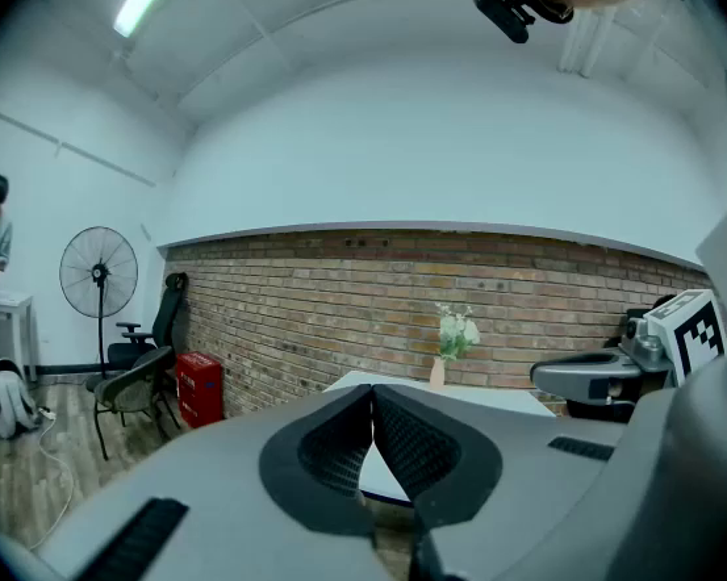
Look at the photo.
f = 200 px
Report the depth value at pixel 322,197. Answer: 90.3 cm.
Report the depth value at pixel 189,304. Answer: 142.3 cm.
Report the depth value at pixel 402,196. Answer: 77.7 cm.
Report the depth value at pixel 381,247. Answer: 93.6 cm.
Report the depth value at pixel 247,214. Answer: 107.2 cm.
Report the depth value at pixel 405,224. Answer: 80.6 cm.
